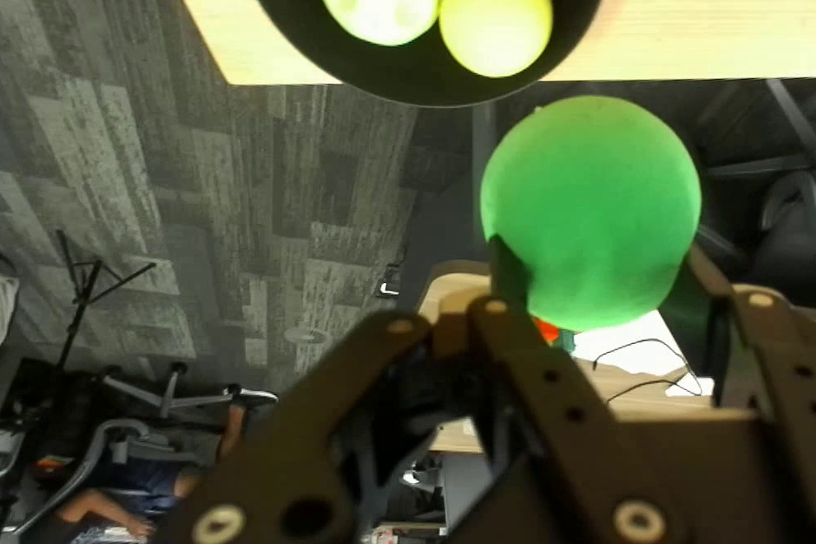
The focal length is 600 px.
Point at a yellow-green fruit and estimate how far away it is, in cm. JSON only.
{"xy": [495, 6], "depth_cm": 30.0}
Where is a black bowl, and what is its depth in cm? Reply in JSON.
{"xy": [411, 72], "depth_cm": 34.7}
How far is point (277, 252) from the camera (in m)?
1.95
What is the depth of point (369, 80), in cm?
33.8
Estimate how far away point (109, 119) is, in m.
1.52
